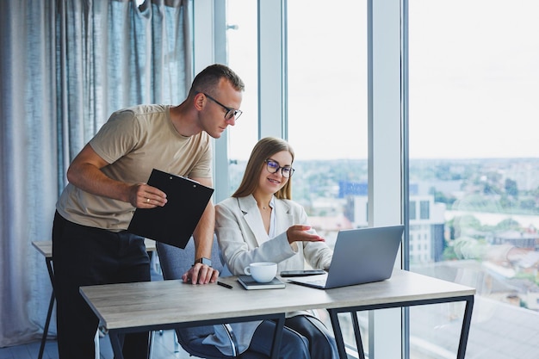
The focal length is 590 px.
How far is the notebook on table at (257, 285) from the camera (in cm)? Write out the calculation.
Edges: (238, 282), (284, 282)
Physical span: about 15.3 cm
Span in the image = 284 - 238 = 46 px
Depth = focal length * physical span / span in the image = 590 * 15.3 / 46 = 196.2 cm
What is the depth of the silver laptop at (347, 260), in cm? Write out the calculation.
Edges: (289, 280), (392, 270)
Physical span: about 33.7 cm
Span in the image = sqrt((392 - 289)^2 + (280 - 270)^2) = 103 px
Depth = focal length * physical span / span in the image = 590 * 33.7 / 103 = 193.0 cm
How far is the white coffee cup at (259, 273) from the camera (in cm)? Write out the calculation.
Edges: (244, 272), (277, 272)
Physical span: about 10.8 cm
Span in the image = 277 - 244 = 33 px
Depth = focal length * physical span / span in the image = 590 * 10.8 / 33 = 193.1 cm
